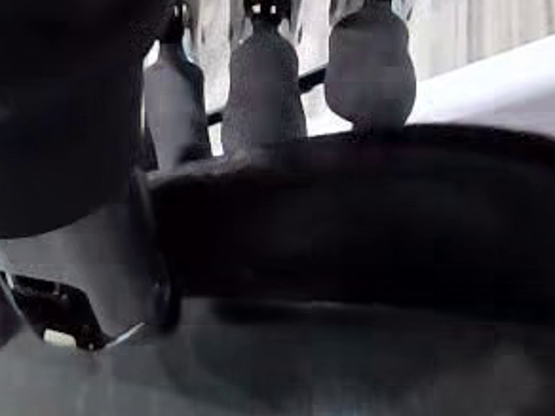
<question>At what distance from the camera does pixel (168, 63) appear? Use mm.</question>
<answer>125 mm.</answer>
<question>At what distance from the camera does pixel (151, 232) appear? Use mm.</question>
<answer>97 mm.</answer>
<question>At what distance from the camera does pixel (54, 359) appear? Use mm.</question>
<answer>133 mm.</answer>
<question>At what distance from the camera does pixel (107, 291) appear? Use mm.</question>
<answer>95 mm.</answer>
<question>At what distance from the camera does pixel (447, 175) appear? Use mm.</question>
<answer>121 mm.</answer>
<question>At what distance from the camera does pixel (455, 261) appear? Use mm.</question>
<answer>119 mm.</answer>
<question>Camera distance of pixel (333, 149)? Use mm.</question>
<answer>120 mm.</answer>
